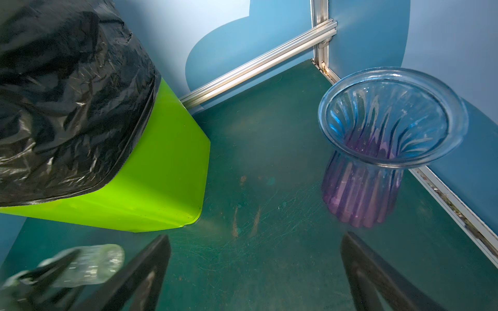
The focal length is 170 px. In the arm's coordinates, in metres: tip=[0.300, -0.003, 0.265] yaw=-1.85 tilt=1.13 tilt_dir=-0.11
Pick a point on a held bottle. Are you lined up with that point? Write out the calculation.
Held bottle: at (89, 265)
Spot straight below the gripper: (301, 267)
Error right in the image ≈ -0.401 m
Error up in the image ≈ 0.011 m
Image right, in the arm's axes = (cos(yaw), sin(yaw)) = (cos(-1.85), sin(-1.85)) = (-0.276, -0.961)
Image up, in the arm's axes = (-sin(yaw), cos(yaw)) = (0.961, -0.276)
Move = error right × image right + error up × image up = -0.401 × (-0.276, -0.961) + 0.011 × (0.961, -0.276) = (0.121, 0.382) m
New position = tip + move = (0.300, -0.003) + (0.121, 0.382) = (0.421, 0.379) m
Distance to move = √(0.121² + 0.382²) = 0.401 m
Lined up (within 0.02 m)? 0.401 ≥ 0.02, so no
